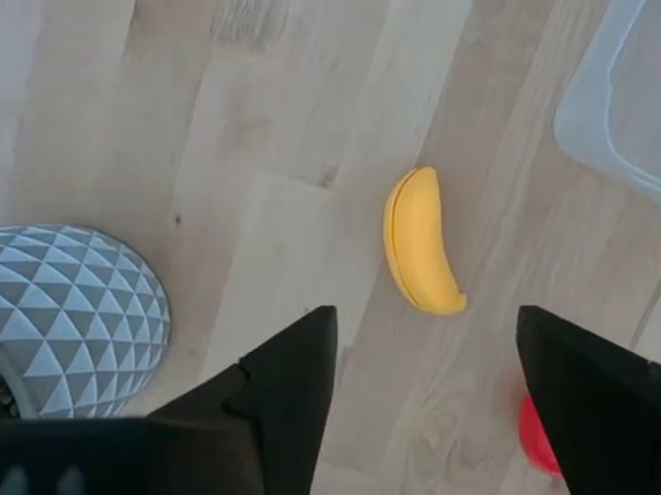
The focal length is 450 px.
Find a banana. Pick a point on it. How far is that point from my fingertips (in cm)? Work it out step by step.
Where the fingertips would meet: at (431, 329), depth: about 11.0 cm
Banana: at (412, 211), depth: about 25.9 cm
Forward = object depth - fingertip depth = 25.9 - 11.0 = 14.9 cm
Right of the fingertips: about 0.3 cm
Down from the fingertips: about -4.3 cm
Total distance = sqrt(forward^2 + right^2 + down^2) = sqrt(14.9^2 + 0.3^2 + (-4.3)^2) = 15.5 cm
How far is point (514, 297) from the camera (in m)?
0.300
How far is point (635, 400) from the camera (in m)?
0.064
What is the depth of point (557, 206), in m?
0.290
